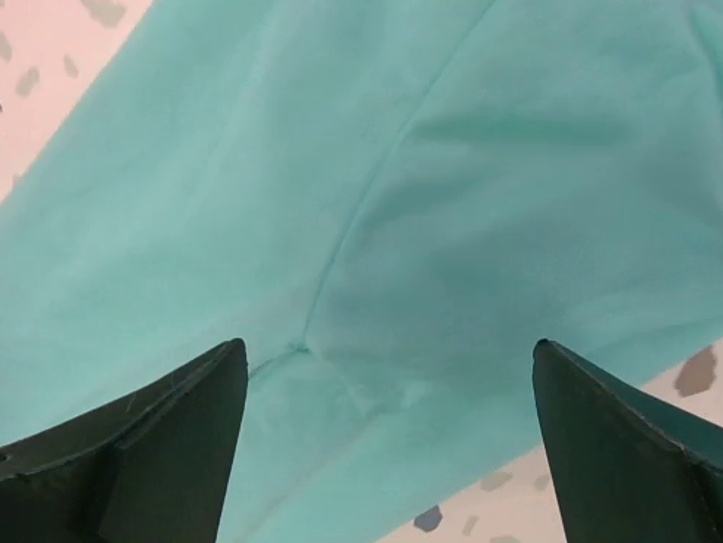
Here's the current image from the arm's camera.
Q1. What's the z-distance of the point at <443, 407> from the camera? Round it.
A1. Around 9 in.

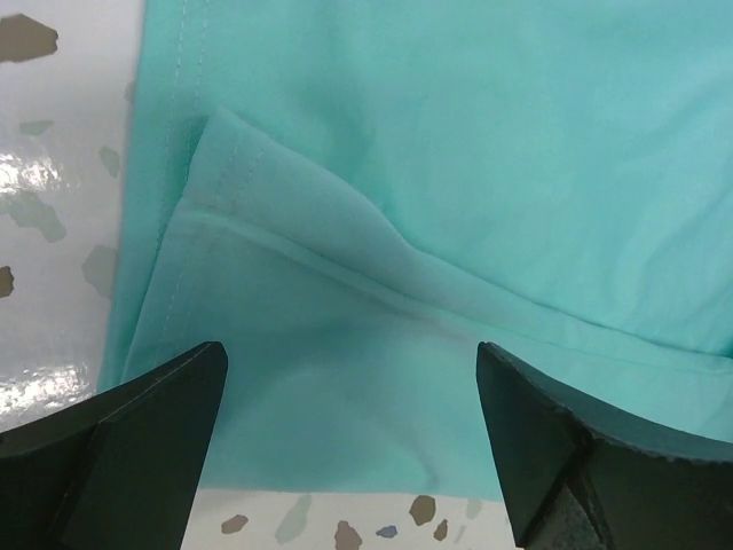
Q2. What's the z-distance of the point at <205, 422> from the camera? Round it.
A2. Around 5 in.

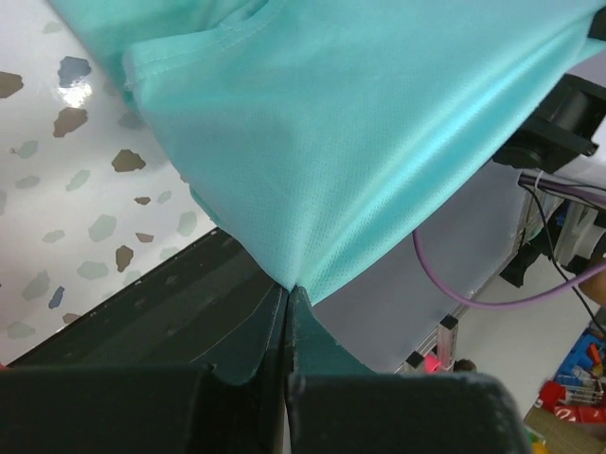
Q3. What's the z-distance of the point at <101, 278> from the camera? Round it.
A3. Around 10 in.

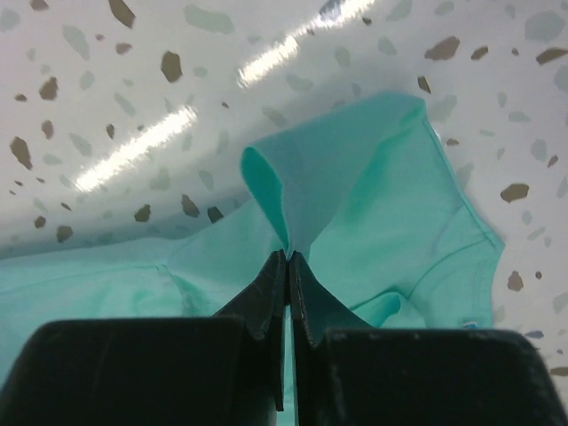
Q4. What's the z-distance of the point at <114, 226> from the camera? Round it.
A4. Around 11 in.

